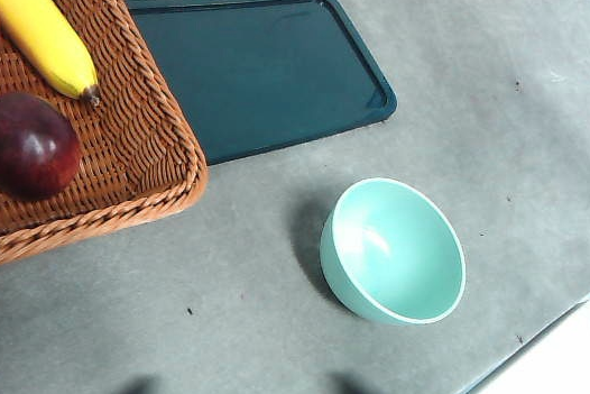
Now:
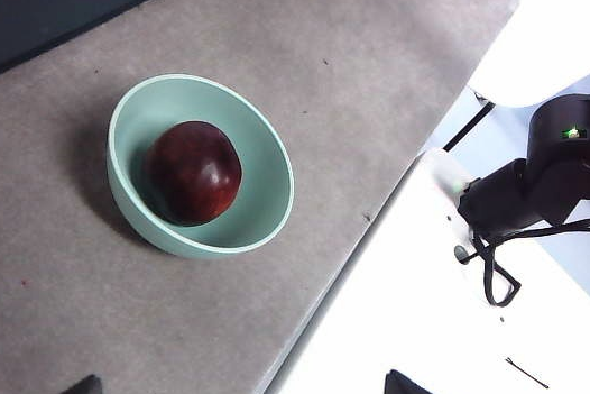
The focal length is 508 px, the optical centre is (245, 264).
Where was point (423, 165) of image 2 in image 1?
[585, 310]
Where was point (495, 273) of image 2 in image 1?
out of view
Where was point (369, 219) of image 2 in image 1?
[521, 341]
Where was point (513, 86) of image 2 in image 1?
out of view
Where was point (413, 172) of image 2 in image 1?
[573, 313]
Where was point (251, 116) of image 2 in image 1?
[440, 224]
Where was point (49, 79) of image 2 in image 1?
[293, 163]
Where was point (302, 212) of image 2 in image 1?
[460, 315]
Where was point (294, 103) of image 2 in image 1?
[473, 225]
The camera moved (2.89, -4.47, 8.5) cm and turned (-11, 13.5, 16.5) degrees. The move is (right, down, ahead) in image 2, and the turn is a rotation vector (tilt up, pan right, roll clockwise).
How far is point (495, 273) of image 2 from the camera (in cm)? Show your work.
In image 1: out of view, so can't triangulate
Depth ≈ 49.4 cm
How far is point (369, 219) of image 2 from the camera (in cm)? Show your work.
In image 1: (521, 341)
Lens distortion: small
Without the rotation = (521, 341) rotated by (11, -13.5, -16.5) degrees = (379, 183)
Disparity in y = 183 − 219 = -36 px
Pixels from centre = 183 − 264 = -81 px
Depth = (focal length × move down − pixels from centre × move ahead) / disparity = (508 × (-4.47) − (-81) × 8.5) / (-36) = (-2270.76 − (-688.5)) / (-36) = -1582.26 / (-36) = 44.0 cm
